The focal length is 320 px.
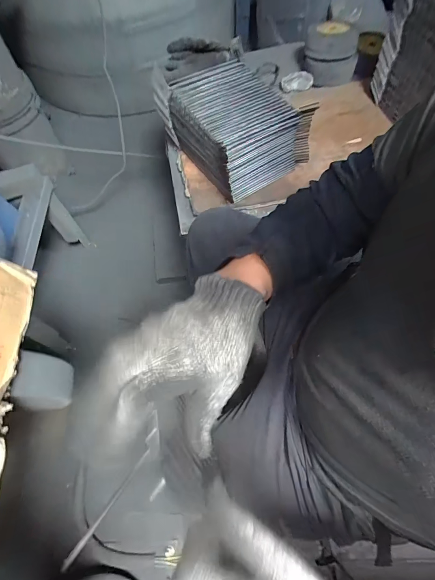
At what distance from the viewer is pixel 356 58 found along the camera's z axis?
36.41 inches

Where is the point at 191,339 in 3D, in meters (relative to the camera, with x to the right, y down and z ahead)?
(-0.021, 0.039, 0.255)

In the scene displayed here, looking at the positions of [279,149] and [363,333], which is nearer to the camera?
[363,333]

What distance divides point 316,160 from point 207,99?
0.959 ft

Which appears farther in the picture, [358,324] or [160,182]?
[160,182]

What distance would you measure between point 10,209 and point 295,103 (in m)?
0.821

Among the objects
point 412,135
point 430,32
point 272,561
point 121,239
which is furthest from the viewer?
point 121,239

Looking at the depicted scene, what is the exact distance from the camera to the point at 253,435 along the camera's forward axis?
55.2 cm

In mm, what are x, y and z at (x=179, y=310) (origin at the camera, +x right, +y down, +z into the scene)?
(-34, 18, 286)

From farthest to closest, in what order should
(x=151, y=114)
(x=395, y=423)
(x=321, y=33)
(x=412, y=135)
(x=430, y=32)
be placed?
(x=151, y=114)
(x=321, y=33)
(x=430, y=32)
(x=412, y=135)
(x=395, y=423)

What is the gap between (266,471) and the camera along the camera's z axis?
539 millimetres

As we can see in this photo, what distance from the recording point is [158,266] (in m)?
1.277

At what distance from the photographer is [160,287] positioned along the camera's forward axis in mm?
1288

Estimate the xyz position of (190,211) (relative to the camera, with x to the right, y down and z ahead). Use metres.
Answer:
(-0.060, -0.179, 0.725)

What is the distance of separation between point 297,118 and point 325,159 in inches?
6.33

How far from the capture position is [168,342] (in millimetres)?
253

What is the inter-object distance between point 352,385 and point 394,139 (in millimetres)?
258

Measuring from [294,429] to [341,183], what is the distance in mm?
372

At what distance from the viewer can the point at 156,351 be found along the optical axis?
251 mm

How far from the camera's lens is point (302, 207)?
0.394m

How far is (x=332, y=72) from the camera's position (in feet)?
2.891

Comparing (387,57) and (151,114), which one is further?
(151,114)

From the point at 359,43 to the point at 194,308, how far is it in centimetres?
106.2
